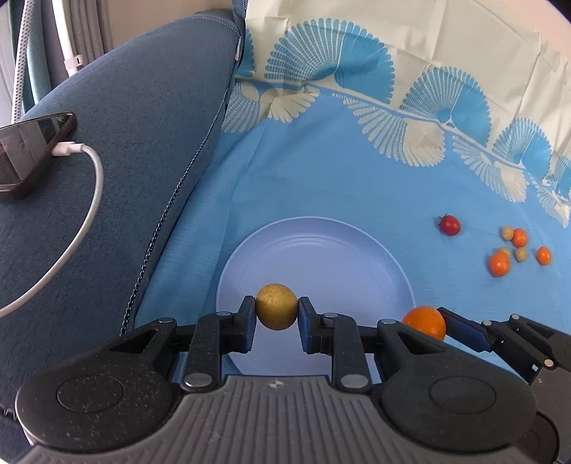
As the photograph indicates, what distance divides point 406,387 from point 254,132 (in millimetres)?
362

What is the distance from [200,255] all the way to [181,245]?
0.072ft

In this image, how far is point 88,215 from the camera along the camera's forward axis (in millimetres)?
103

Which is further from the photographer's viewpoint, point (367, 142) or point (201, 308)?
point (367, 142)

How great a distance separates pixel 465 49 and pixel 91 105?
64.0 cm

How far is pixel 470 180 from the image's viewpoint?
0.41 metres

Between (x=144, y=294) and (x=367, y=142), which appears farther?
(x=367, y=142)

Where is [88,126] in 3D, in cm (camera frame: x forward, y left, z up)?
(14.6, 14.0, 8.3)

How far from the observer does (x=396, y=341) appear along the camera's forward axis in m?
0.08

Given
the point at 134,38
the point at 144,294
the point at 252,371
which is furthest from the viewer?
the point at 134,38

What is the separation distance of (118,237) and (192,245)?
8.9 centimetres

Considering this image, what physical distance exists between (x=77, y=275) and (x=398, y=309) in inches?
10.54

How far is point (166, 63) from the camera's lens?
0.768ft

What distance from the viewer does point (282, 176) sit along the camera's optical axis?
33.2 centimetres

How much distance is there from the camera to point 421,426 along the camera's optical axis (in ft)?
0.13

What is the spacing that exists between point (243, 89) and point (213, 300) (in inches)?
15.44

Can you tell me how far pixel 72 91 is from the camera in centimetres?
15.8

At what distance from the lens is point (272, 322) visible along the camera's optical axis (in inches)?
5.14

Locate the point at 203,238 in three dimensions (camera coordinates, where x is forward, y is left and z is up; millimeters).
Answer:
(258, 75, 1)

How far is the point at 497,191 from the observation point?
15.91 inches

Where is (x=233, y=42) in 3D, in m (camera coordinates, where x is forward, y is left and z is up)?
(0.369, 0.080, 0.346)

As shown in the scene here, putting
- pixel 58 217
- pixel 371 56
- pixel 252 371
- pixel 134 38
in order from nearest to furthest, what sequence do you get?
pixel 58 217 < pixel 252 371 < pixel 134 38 < pixel 371 56

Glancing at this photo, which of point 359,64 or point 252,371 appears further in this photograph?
point 359,64
